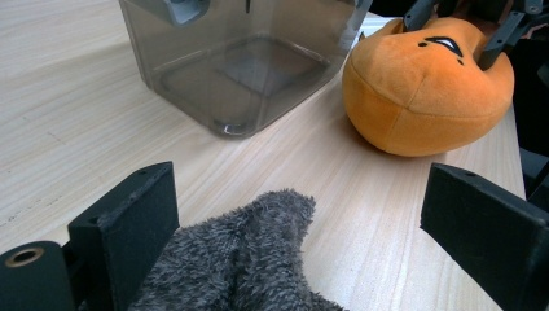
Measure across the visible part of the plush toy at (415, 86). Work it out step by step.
True size ≈ 12.2 cm
Endpoints: (343, 89), (513, 84)
Size in pixels = √((513 - 343)² + (89 - 84)²) = 170 px
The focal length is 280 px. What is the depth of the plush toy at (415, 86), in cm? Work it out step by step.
Distance = focal length × true size / size in pixels = 280 × 12.2 / 170 = 20.1 cm
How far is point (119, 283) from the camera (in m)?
0.064
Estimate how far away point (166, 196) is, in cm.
8.7
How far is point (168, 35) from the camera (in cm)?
18.7
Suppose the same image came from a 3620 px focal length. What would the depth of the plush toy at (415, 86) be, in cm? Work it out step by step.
Distance = focal length × true size / size in pixels = 3620 × 12.2 / 170 = 259.8 cm
